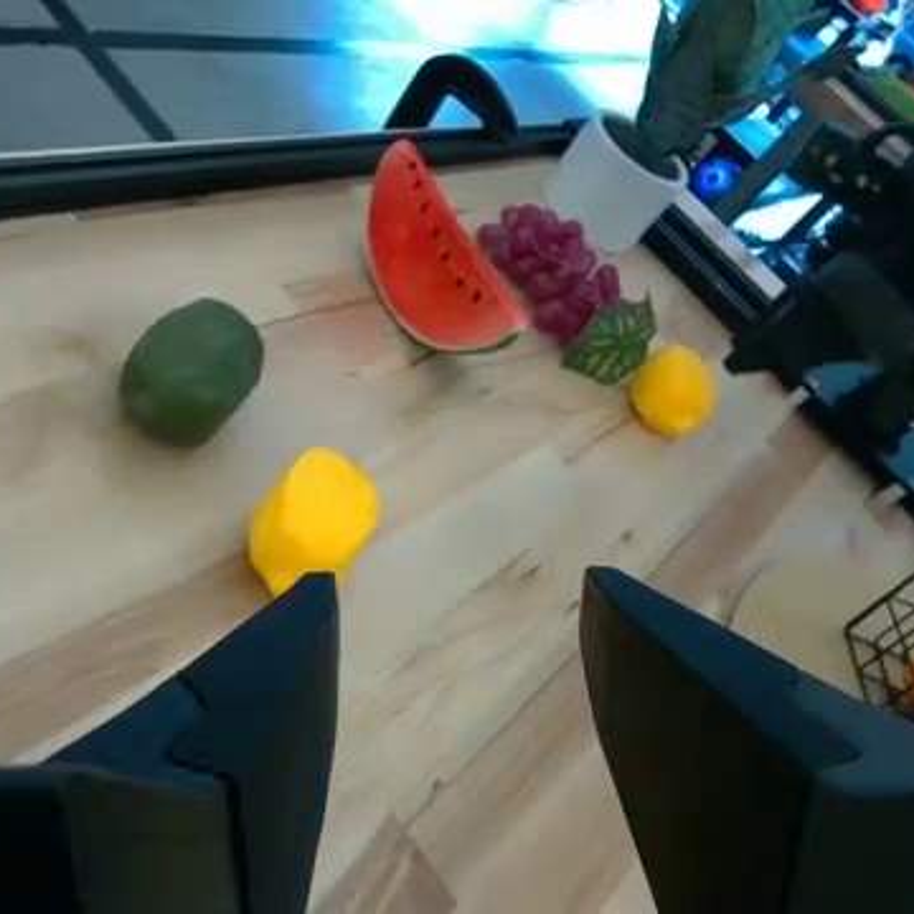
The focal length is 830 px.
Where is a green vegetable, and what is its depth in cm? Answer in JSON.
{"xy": [191, 369], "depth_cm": 33.5}
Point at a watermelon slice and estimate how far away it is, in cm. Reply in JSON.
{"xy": [453, 305], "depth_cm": 45.7}
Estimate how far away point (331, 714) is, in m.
0.10
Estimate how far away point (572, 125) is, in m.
0.75
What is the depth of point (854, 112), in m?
1.76
